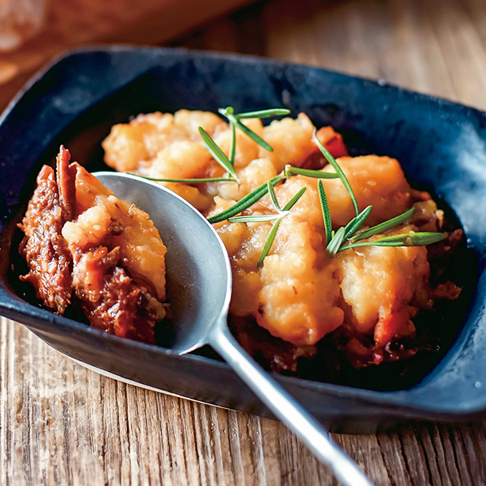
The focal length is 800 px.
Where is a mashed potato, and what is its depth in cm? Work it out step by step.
Location: (300, 238)
Edges: (136, 119), (428, 307)
Size in pixels = √((428 − 136)² + (307 − 119)²) = 347 px
Real size ≈ 11.1 cm
Depth = focal length × real size ÷ size in pixels = 800 × 11.1 ÷ 347 = 25.6 cm
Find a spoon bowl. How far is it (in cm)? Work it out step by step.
Location: (182, 259)
Edges: (138, 177), (207, 342)
Size in pixels = √((207 − 138)² + (342 − 177)²) = 179 px
Real size ≈ 5.7 cm
Depth = focal length × real size ÷ size in pixels = 800 × 5.7 ÷ 179 = 25.5 cm
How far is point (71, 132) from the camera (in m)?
0.30
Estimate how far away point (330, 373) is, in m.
0.25
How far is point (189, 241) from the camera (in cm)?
25.6
